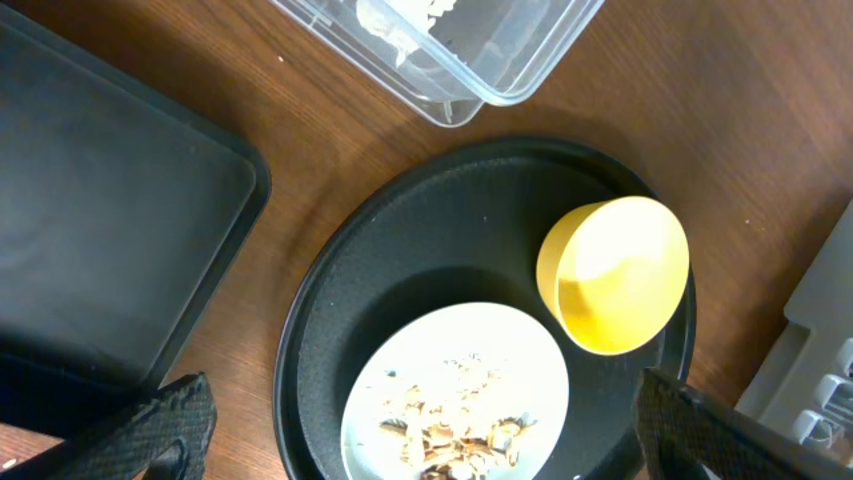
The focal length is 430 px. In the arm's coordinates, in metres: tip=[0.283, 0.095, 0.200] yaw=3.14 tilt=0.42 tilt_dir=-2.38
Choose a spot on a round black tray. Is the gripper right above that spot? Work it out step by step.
Round black tray: at (433, 248)
Going straight down, the gripper lands at: (331, 242)
Gap right in the image ≈ 0.074 m
Gap up in the image ≈ -0.009 m
Image right, in the arm's axes = (cos(yaw), sin(yaw)) = (cos(3.14), sin(3.14)) = (-1.000, 0.002)
Image up, in the arm's axes = (-sin(yaw), cos(yaw)) = (-0.002, -1.000)
Move = gap right · image right + gap up · image up = 0.074 · (-1.000, 0.002) + (-0.009) · (-0.002, -1.000) = (-0.074, 0.009) m
New position = tip + move = (0.283, 0.095) + (-0.074, 0.009) = (0.209, 0.104) m
Length of the move = √((-0.074)² + 0.009²) = 0.075 m
Lined up (within 0.02 m)? 0.075 ≥ 0.02, so no
